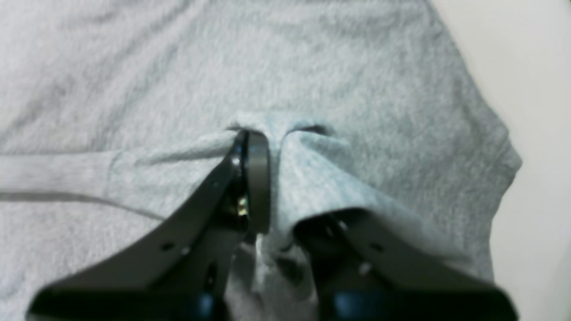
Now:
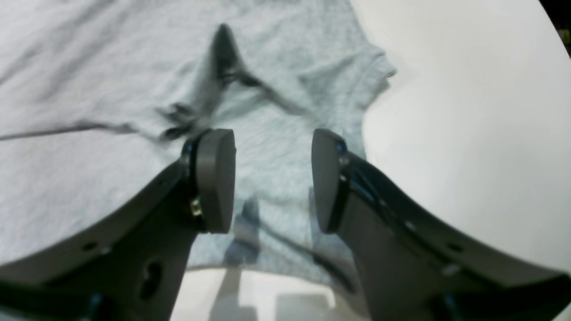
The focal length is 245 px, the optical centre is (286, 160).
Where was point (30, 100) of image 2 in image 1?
[60, 148]
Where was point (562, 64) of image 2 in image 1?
out of view
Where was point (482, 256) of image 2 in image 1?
on the gripper
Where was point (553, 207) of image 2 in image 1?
out of view
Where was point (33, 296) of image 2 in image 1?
on the gripper
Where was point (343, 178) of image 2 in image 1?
on the gripper
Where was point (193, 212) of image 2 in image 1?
on the gripper
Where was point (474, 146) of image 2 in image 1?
out of view
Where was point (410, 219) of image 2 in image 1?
on the gripper
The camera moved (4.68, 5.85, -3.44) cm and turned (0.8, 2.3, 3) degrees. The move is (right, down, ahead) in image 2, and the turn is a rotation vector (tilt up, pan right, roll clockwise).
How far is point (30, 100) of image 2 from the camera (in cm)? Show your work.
Same point in image 1: (60, 148)
Lens distortion: small
Corrected for the turn = (60, 148) rotated by (-0.8, -2.3, -3) degrees = (41, 164)
Shift in y = 164 − 100 = 64 px
Pixels from centre = 164 − 160 = 4 px
Depth = (focal length × move down − pixels from centre × move ahead) ÷ shift = (245 × 5.85 − 4 × (-3.44)) ÷ 64 = (1433.25 − (-13.76)) ÷ 64 = 1447.01 ÷ 64 = 22.6 cm
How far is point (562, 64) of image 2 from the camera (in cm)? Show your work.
Same point in image 1: out of view, so can't triangulate
Depth ≈ 21.4 cm
